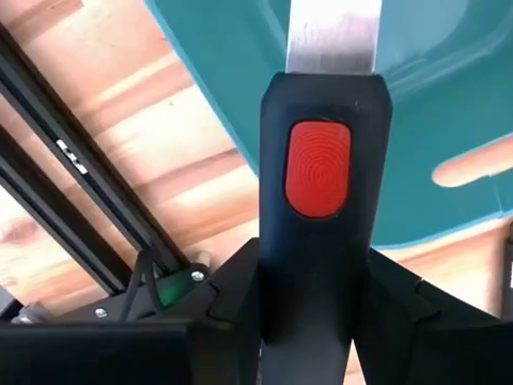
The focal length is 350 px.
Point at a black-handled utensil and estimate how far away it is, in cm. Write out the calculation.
Pixel: (325, 203)
Endpoints: (260, 191), (378, 193)
Apparent span = √((378 - 260)² + (193 - 191)²) = 118 px
True span ≈ 2.4 cm
Distance = focal length · true span / apparent span = 350 · 2.4 / 118 = 7.1 cm
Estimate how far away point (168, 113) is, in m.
0.24
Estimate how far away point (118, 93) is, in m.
0.24
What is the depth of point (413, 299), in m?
0.07
